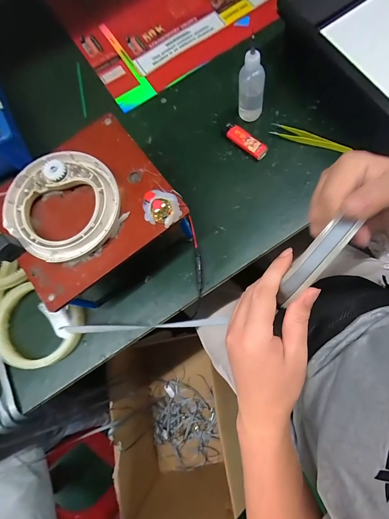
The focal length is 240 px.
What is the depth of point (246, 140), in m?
0.374
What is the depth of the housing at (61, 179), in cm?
27.8
